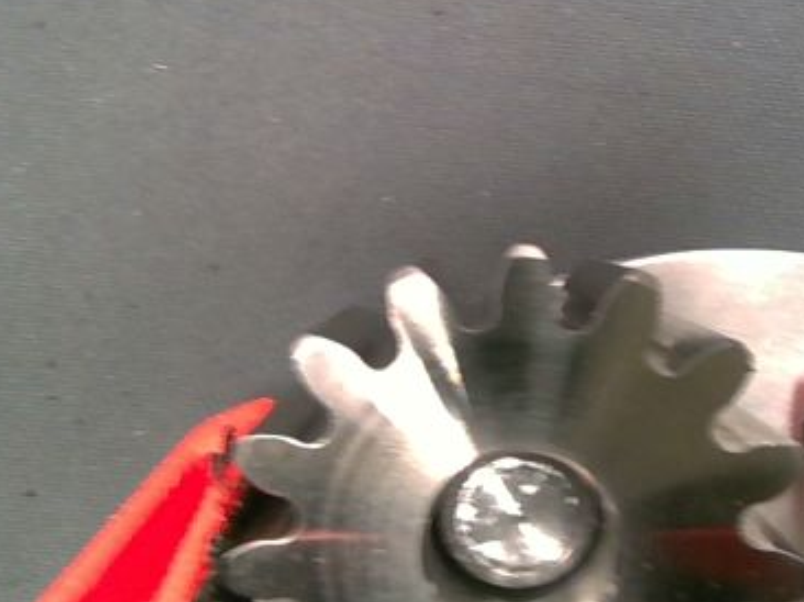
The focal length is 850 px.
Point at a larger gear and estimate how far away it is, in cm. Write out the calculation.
Position in the image: (517, 556)
Opposite edges: (283, 496), (778, 492)
Apparent size = √((778 − 283)² + (496 − 492)²) = 495 px
True size ≈ 4.2 cm
Distance from the camera = focal length × true size ÷ apparent size = 850 × 4.2 ÷ 495 = 7.2 cm
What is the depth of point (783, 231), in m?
0.108
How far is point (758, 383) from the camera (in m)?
0.100
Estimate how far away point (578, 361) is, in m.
0.071
